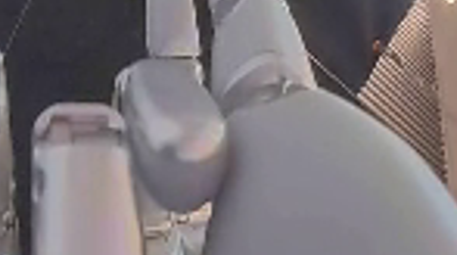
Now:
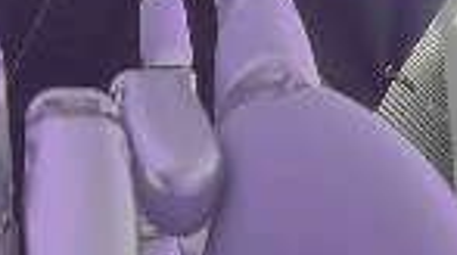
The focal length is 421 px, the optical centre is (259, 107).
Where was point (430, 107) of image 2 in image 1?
[418, 82]
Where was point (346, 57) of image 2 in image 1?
[335, 32]
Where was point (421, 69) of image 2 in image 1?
[408, 44]
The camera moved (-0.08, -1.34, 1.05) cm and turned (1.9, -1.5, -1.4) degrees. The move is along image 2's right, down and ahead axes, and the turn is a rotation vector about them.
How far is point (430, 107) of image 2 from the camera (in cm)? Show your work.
Same point in image 1: (418, 82)
Lens distortion: too large to triangulate
Depth by eye ≈ 178.5 cm
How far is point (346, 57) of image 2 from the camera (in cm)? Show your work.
Same point in image 1: (335, 32)
Lens distortion: too large to triangulate
Depth by eye ≈ 143.6 cm
